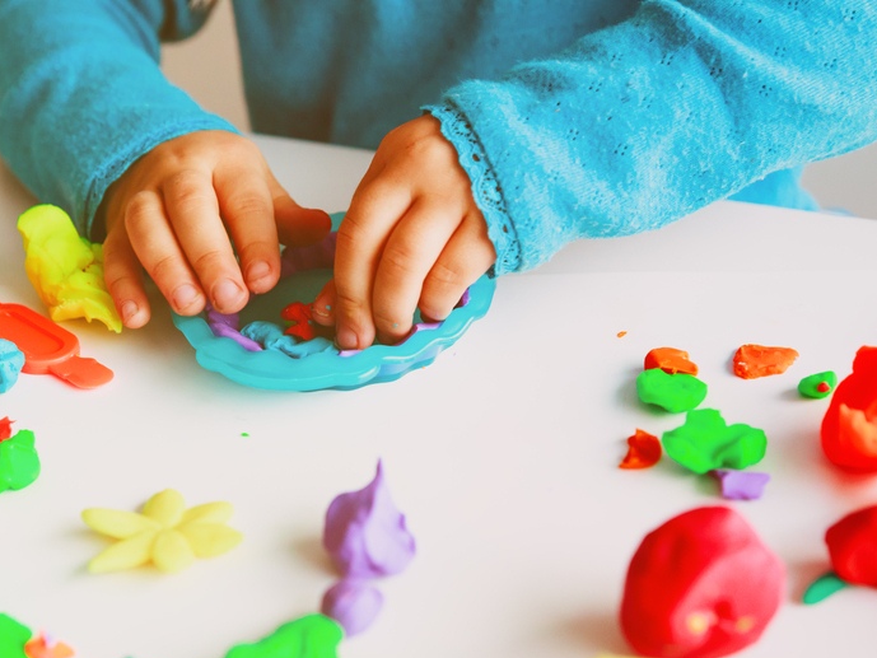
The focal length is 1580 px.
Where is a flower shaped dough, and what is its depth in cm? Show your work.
Location: (162, 533)
Endpoints: (87, 525), (239, 532)
Size in pixels = √((239 - 87)² + (532 - 525)²) = 152 px
Real size ≈ 4.3 cm
Depth = focal length × real size / size in pixels = 1580 × 4.3 / 152 = 44.7 cm
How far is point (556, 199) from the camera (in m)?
0.515
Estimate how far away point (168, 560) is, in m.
0.433
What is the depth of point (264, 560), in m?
0.441
